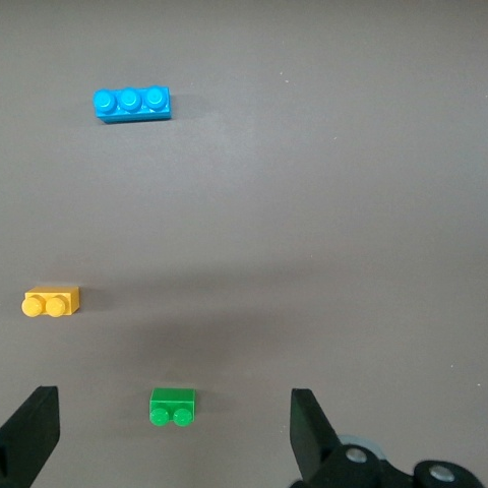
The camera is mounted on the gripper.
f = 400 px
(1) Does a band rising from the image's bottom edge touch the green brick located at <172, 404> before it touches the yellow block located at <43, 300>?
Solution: yes
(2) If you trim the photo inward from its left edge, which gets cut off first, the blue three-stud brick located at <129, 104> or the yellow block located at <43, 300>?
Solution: the yellow block
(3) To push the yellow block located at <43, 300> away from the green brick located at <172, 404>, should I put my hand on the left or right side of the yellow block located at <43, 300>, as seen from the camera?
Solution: right
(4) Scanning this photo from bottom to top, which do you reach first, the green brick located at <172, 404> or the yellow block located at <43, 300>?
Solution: the green brick
